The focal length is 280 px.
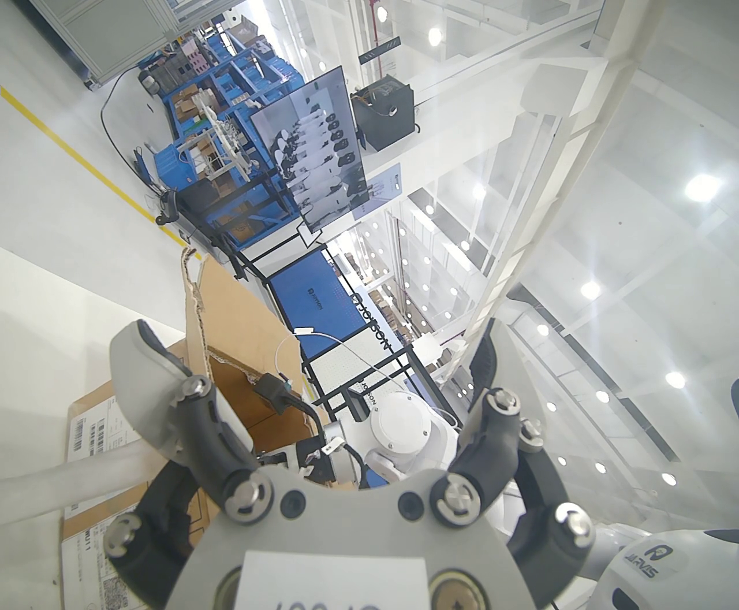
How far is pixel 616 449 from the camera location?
5.492m

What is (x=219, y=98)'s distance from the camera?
430.5 cm

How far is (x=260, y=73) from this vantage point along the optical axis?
4.346 metres

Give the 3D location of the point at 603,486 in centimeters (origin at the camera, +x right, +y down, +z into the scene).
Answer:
(584.7, 411.6, 593.4)

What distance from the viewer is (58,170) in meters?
1.313

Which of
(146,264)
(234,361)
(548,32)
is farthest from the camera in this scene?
(548,32)

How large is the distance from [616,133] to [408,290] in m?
4.782

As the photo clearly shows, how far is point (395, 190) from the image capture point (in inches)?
166.82

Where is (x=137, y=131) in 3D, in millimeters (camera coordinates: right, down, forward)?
(-2223, -1847, 2673)

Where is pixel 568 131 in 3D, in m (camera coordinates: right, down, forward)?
(2.921, -2.418, 3.513)

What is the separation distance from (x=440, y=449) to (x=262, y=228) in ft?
11.791

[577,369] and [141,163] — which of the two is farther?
[577,369]

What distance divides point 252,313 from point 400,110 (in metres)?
4.102

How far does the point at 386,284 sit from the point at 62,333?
22.655 feet

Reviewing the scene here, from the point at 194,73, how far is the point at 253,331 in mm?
6592

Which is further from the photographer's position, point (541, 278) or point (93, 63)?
point (541, 278)

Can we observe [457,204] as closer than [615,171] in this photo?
No

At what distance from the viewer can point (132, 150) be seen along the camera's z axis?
2316mm

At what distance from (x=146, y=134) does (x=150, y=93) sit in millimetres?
1957

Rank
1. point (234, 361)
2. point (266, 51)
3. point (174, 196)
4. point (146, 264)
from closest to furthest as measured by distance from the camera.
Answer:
point (234, 361)
point (146, 264)
point (174, 196)
point (266, 51)

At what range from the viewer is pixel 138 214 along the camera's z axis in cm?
189.3

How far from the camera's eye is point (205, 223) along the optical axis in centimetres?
262.7

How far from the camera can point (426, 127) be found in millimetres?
3804
